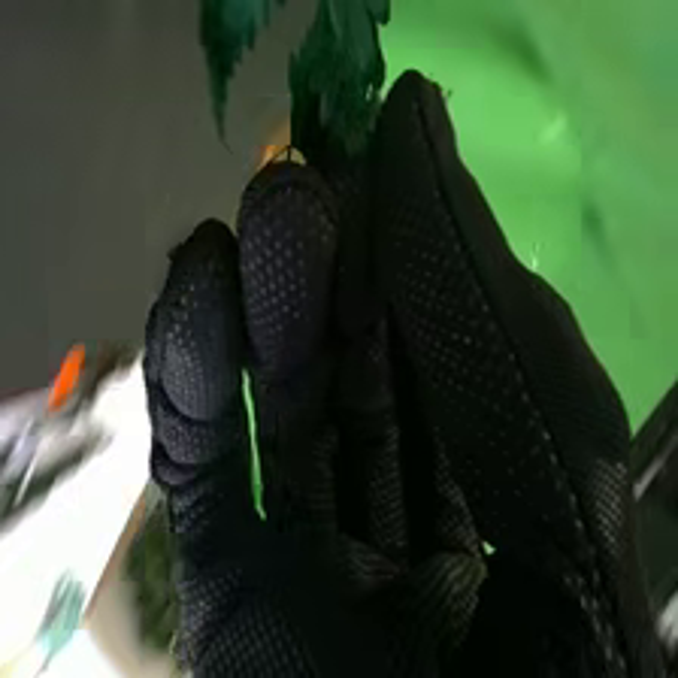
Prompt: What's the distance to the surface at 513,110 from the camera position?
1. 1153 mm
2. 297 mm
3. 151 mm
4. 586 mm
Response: 1.

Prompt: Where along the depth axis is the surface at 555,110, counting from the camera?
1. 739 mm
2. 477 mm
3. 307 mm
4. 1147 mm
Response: 4.

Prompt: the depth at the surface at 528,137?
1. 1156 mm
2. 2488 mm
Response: 1.

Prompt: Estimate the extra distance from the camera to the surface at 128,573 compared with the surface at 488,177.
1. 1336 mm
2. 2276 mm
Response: 1.

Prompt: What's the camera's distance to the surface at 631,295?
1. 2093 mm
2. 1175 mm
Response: 2.

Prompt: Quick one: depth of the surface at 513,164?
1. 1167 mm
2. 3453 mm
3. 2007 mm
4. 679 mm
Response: 1.

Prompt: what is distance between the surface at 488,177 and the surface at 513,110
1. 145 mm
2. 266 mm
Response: 1.

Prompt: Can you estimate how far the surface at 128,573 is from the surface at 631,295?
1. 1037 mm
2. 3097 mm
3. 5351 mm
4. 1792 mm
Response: 2.

